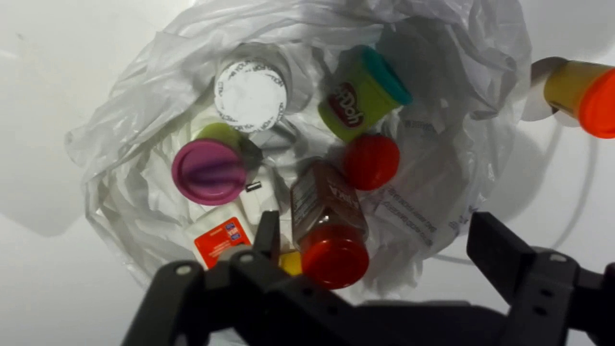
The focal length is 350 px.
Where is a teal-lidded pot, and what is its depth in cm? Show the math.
Pixel: (362, 94)
Edge pixels: (321, 117), (391, 69)
Span in the image = sqrt((391 - 321)**2 + (117 - 69)**2) = 85 px
Physical span ~ 5.8 cm
Distance = focal length * physical span / span in the image = 350 * 5.8 / 85 = 23.9 cm
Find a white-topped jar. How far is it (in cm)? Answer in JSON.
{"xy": [251, 95], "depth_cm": 19.2}
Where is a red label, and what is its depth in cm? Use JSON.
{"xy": [224, 238], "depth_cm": 29.0}
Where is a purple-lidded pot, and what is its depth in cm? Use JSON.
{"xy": [209, 172], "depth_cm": 24.8}
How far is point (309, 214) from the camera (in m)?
0.25
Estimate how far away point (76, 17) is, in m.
0.24
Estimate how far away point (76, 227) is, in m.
0.33
